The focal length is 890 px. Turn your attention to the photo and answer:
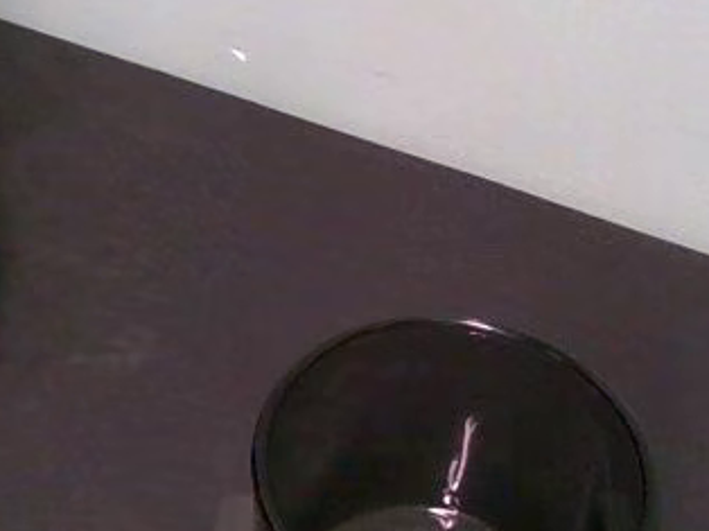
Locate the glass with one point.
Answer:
(452, 473)

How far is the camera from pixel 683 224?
1.021 ft

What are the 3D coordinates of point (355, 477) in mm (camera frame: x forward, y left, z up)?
(193, 0, -46)

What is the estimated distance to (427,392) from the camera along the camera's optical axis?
0.188 meters

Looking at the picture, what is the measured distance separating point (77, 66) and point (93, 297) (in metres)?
0.158

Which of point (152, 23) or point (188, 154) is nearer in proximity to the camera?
point (188, 154)

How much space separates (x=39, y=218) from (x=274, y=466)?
0.540 ft

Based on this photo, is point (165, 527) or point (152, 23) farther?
point (152, 23)

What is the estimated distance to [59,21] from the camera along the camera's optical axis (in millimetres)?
404

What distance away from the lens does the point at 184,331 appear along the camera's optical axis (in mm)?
258

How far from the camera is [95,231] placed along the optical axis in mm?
294

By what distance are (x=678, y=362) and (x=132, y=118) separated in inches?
8.83

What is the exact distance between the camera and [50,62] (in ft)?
1.276

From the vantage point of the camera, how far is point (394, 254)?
0.293 metres

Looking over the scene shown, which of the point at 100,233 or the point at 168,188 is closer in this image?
the point at 100,233

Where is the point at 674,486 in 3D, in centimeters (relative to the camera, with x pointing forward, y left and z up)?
(22.4, -8.2, -5.7)

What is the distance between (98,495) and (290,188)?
0.463 feet

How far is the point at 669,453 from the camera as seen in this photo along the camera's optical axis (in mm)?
232
